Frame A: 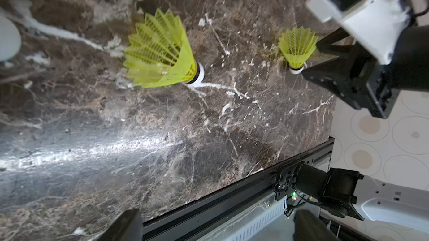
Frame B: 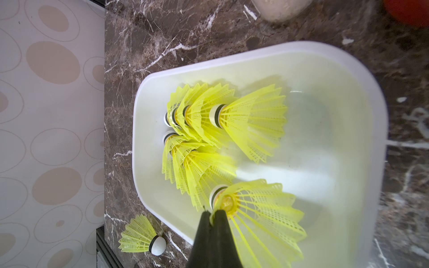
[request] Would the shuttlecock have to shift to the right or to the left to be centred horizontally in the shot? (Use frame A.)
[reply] Left.
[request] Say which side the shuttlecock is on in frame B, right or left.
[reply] Left.
